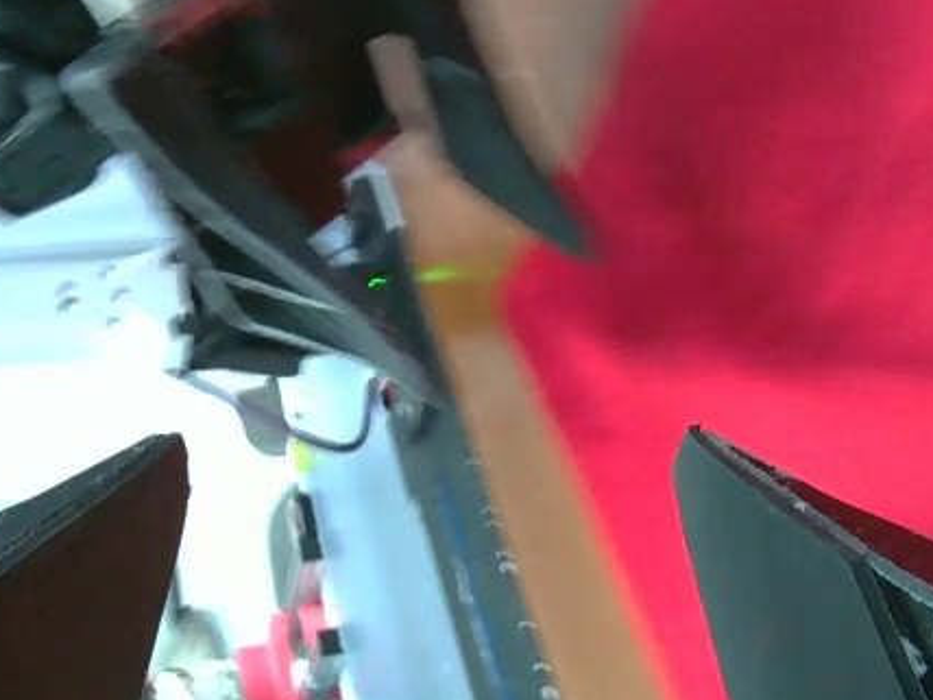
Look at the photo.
Measured against the claw, the red napkin located at (849, 177) lies right.
Counting only the direction the gripper points, the red napkin located at (849, 177) is ahead of the jaw tips by 0.086 m.
